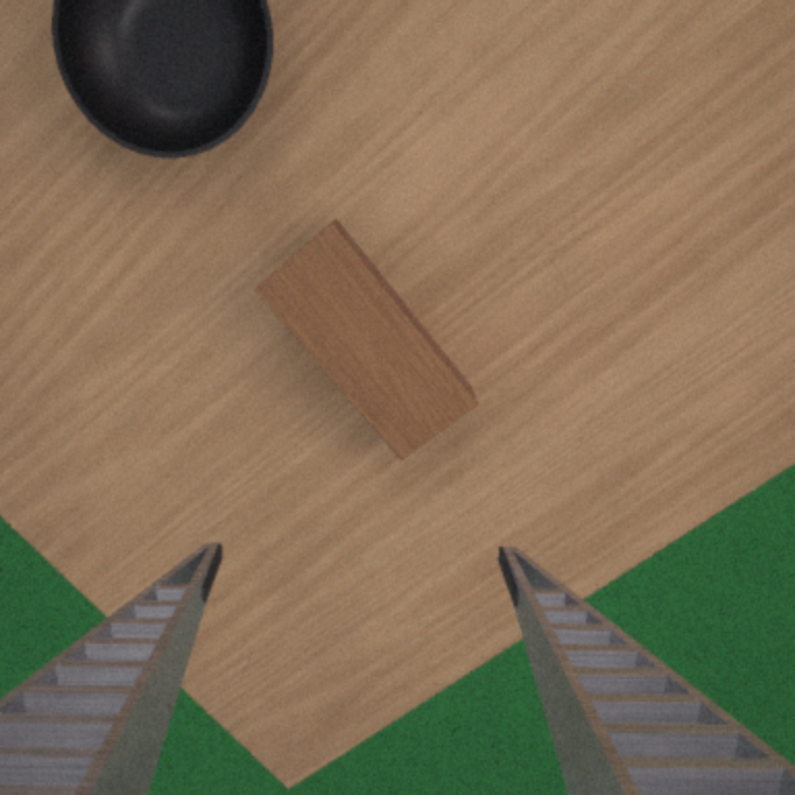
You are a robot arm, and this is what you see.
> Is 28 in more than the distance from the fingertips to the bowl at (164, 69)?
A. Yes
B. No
A. Yes
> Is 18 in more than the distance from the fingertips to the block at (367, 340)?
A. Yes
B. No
A. Yes
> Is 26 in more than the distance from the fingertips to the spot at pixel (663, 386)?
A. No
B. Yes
B. Yes
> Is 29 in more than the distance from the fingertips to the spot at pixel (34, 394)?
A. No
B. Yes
B. Yes
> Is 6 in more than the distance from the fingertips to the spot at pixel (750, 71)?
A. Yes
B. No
B. No
